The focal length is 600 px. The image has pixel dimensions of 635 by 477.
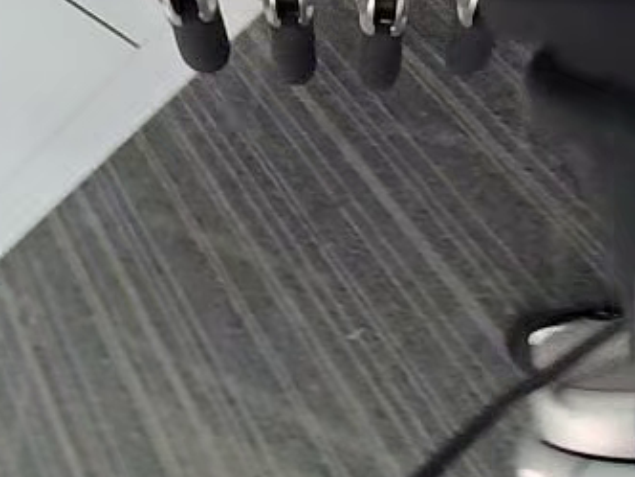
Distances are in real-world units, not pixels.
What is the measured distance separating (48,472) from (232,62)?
1.677ft

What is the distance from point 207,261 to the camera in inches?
26.83

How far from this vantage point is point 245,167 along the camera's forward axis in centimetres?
68.6

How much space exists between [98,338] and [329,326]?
28.7cm

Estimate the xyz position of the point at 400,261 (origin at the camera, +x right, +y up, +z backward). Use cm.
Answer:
(8.4, -2.2, -59.2)

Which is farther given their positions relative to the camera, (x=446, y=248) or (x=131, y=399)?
(x=131, y=399)

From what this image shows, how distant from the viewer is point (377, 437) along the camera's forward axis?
576 mm

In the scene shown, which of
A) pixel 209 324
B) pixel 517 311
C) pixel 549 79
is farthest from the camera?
pixel 209 324

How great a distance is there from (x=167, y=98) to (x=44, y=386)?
36.7 cm

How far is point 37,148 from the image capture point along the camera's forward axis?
0.728 metres

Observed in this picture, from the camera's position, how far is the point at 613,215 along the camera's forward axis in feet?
0.219

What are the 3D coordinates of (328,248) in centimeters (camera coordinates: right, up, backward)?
(1.2, -0.9, -62.8)

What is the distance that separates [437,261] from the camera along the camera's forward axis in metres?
0.577

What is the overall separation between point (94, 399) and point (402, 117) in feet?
1.526

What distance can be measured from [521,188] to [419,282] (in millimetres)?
134

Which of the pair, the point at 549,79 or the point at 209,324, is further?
the point at 209,324

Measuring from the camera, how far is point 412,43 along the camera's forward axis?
2.050 ft

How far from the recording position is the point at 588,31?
2.30 inches

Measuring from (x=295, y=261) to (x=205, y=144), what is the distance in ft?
0.617

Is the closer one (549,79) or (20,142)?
(549,79)

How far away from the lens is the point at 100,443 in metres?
0.705

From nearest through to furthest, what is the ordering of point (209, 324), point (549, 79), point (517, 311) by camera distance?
1. point (549, 79)
2. point (517, 311)
3. point (209, 324)

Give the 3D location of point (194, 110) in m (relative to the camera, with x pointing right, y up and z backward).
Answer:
(-0.147, 0.156, -0.730)
